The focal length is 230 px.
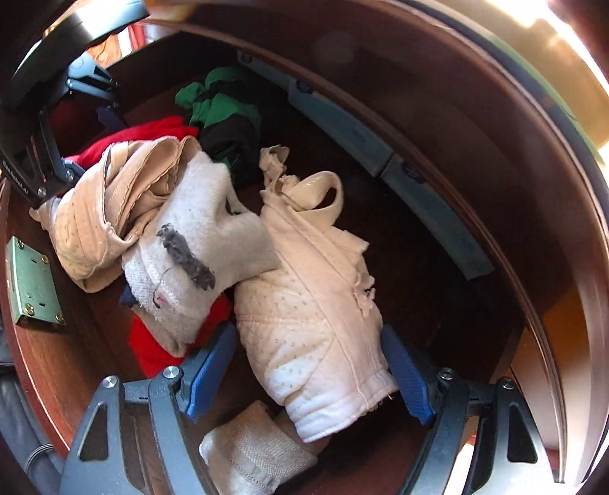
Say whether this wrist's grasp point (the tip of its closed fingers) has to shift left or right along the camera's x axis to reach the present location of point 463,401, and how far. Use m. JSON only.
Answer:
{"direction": "right", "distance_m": 0.051}

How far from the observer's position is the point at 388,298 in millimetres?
156

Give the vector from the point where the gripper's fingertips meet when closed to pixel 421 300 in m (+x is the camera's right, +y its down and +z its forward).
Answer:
(0.085, -0.008, 0.029)

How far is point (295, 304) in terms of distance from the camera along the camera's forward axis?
10.2 centimetres

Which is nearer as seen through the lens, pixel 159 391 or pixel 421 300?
pixel 159 391

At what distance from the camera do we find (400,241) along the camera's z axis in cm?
17.0

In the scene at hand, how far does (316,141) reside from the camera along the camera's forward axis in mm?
184

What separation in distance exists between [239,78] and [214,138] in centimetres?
8.9

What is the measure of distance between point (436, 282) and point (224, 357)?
15.8 cm

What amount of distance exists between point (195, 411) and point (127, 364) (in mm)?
106

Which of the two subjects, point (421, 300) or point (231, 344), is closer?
point (231, 344)

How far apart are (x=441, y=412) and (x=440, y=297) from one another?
125 millimetres

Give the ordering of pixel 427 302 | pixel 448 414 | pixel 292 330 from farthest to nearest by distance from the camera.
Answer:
pixel 427 302
pixel 292 330
pixel 448 414

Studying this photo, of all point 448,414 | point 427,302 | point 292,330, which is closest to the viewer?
point 448,414

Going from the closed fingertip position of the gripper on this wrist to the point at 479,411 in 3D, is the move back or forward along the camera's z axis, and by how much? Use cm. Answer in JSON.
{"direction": "back", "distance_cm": 7.4}

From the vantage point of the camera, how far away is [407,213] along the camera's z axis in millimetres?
177

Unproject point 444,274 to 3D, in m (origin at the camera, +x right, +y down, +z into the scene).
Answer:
(0.111, 0.010, 0.165)

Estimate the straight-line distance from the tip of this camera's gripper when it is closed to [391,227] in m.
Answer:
0.100

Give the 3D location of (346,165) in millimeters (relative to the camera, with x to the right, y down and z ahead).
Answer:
(33, -80, 182)

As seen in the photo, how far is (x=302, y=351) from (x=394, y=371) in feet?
0.138

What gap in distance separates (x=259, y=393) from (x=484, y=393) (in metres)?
0.126

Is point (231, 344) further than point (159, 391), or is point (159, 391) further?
point (231, 344)

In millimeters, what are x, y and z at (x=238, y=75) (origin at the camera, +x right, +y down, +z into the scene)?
(-61, -166, 153)

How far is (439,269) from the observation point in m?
0.167

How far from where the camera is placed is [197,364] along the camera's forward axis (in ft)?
0.249

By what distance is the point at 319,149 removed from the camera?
182mm

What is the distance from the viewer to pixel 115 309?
0.124 m
